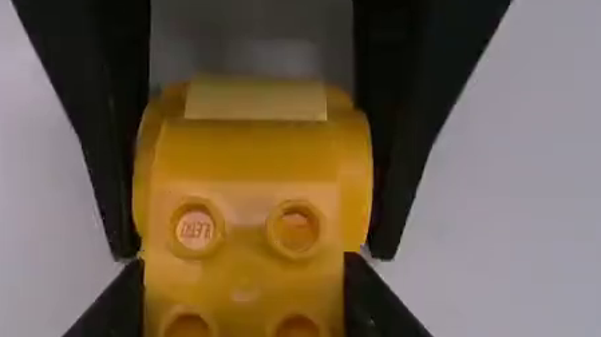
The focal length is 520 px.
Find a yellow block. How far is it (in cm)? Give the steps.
Position in the image: (253, 174)
Opposite edges: (142, 244), (362, 244)
Size in the image = 362 - 142 = 220 px
True size ~ 3.9 cm
Distance = focal length * true size / size in the image = 520 * 3.9 / 220 = 9.2 cm
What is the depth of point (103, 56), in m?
0.11
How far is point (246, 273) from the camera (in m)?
0.08
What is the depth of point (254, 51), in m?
0.16
